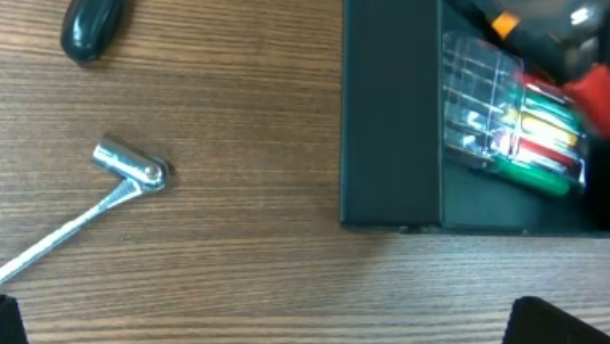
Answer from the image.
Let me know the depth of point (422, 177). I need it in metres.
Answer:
0.219 m
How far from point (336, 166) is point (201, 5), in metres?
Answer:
0.110 m
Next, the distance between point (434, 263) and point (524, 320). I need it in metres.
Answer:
0.209 m
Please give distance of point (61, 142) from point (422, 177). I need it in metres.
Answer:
0.160 m
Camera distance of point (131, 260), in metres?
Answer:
0.235 m
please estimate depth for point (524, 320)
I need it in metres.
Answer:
0.095 m
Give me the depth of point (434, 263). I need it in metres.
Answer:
0.299 m
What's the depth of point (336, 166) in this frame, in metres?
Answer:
0.280 m
